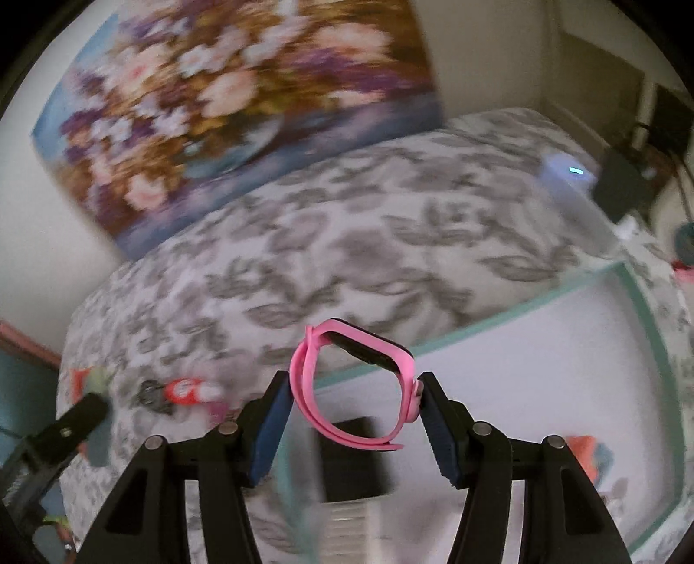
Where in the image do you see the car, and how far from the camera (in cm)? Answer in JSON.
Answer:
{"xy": [152, 392], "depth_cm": 20.7}

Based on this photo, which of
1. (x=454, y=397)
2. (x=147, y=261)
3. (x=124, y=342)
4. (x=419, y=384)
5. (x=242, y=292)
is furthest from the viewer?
(x=147, y=261)

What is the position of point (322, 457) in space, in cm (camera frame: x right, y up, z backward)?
(-1.8, -9.1, -14.2)

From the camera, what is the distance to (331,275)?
22.9cm

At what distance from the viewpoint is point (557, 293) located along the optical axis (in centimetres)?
14.1

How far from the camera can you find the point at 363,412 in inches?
6.69

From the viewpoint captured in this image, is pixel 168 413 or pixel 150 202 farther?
pixel 150 202

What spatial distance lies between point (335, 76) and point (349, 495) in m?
0.385

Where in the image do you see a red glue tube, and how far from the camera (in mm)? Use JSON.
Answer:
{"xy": [186, 388], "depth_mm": 205}

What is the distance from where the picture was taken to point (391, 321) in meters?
0.197

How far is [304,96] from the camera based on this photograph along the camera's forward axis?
0.239m

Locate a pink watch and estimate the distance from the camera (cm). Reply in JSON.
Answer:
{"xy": [303, 382], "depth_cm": 11.2}

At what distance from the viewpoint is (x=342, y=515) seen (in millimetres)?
119

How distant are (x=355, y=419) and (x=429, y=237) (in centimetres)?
15.7

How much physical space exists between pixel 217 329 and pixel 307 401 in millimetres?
176

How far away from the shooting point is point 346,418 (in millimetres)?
172

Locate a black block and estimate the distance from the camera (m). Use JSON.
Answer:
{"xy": [356, 459], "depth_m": 0.136}

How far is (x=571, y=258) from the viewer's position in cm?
17.0

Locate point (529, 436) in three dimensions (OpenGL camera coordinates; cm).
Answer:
(11.6, -8.5, -13.0)

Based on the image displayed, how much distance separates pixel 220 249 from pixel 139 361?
19.2 cm

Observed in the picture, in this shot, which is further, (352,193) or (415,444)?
(352,193)
